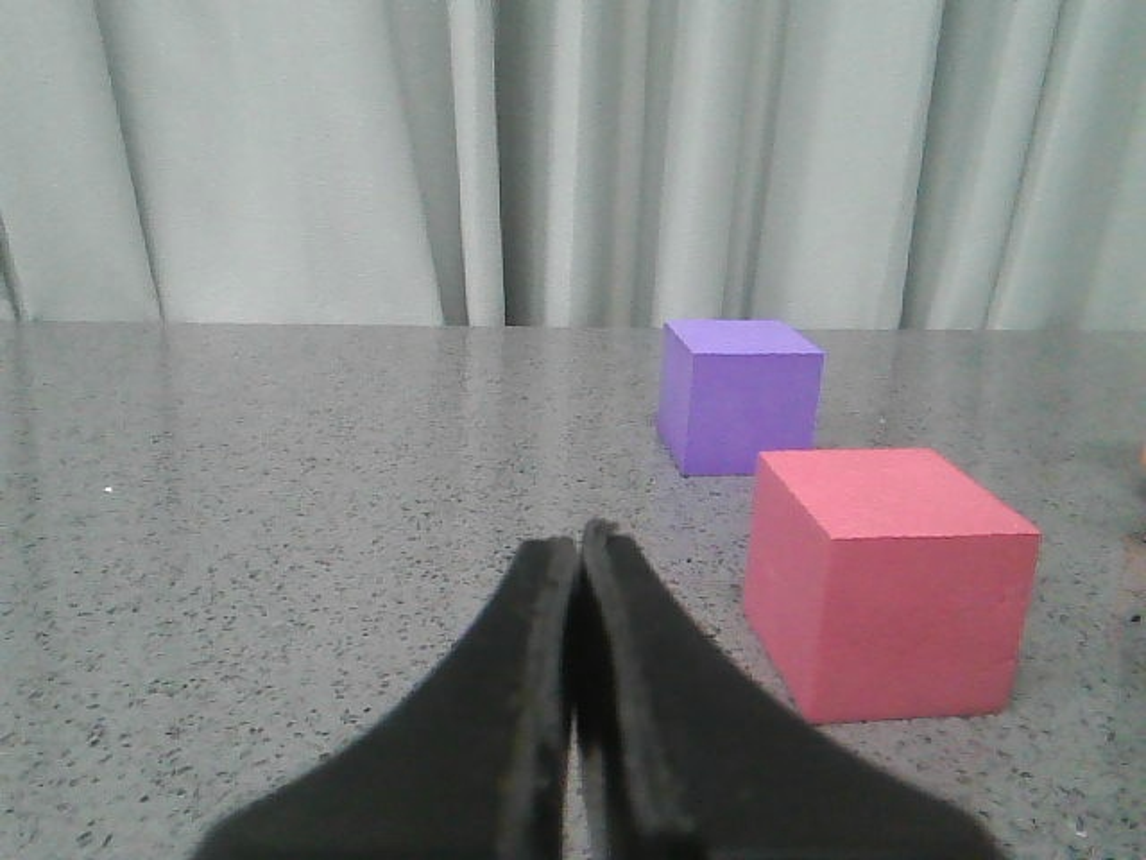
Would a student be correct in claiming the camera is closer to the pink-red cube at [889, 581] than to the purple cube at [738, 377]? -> yes
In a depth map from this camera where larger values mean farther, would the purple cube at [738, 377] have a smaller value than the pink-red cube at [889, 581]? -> no
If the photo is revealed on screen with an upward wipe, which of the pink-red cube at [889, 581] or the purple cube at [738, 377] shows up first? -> the pink-red cube
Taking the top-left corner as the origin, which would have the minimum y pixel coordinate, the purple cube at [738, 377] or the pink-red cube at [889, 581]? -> the purple cube
